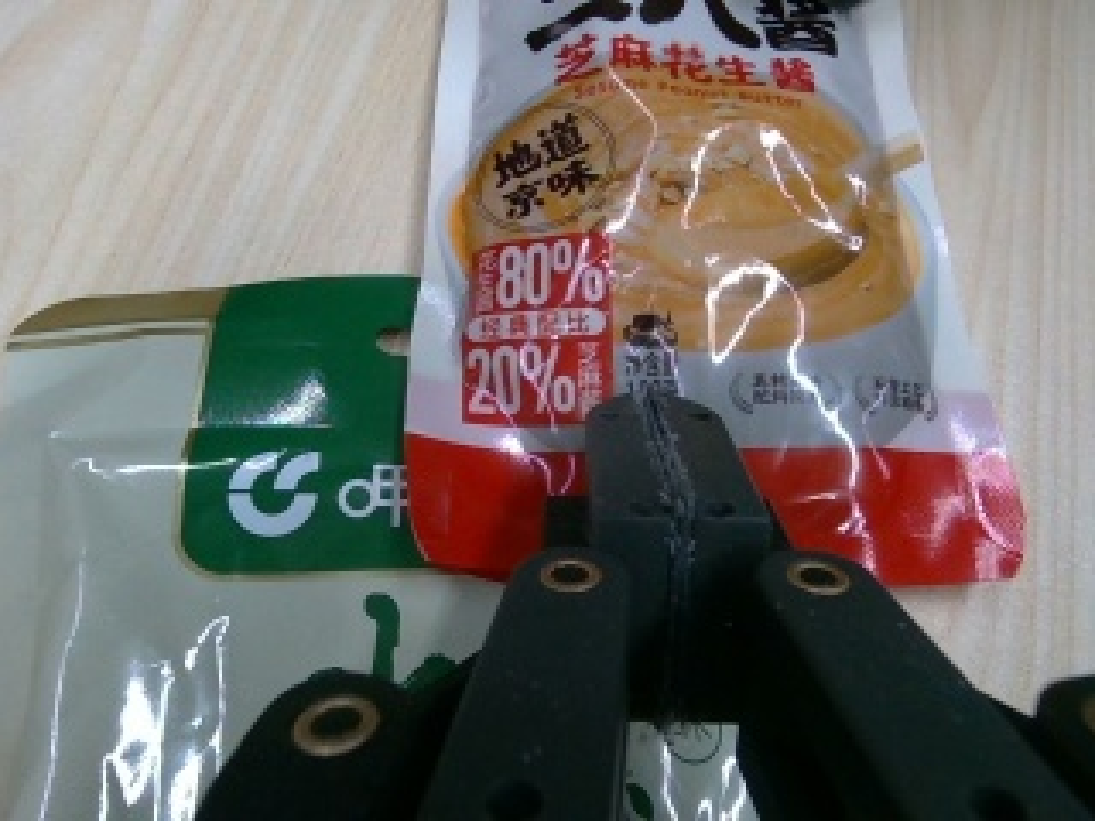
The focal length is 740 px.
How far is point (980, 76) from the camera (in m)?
0.16
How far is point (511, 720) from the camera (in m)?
0.05
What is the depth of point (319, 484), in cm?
10.0
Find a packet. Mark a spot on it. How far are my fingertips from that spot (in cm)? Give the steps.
Where the fingertips would meet: pixel (649, 452), depth ≈ 11.2 cm
Packet: pixel (686, 230), depth ≈ 11.1 cm
Ahead = object depth - fingertip depth = 11.1 - 11.2 = -0.1 cm
Right of the fingertips ≈ 0.5 cm
Down from the fingertips ≈ -3.3 cm
Distance = sqrt(ahead^2 + right^2 + down^2) = sqrt((-0.1)^2 + 0.5^2 + (-3.3)^2) = 3.3 cm
